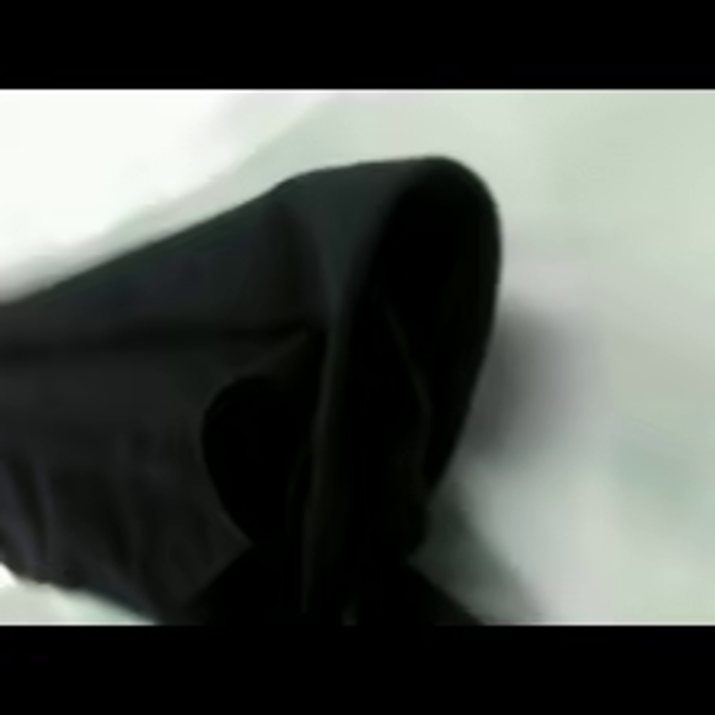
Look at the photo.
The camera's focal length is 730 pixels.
Operator: What distance separates point (189, 167) from the camera? No need to be exact.
Robot: About 0.22 m
Operator: Looking at this photo, what's the depth of point (173, 177)? No need to be exact.
Robot: About 0.23 m
Operator: How far is point (576, 505) from me, looking through this camera? No need to be exact.
Robot: About 0.17 m
Operator: What distance separates point (378, 138) from the camera? No need to be exact.
Robot: About 0.17 m
Operator: Estimate the distance between the camera and point (655, 458). No need to be exact.
Robot: About 0.15 m
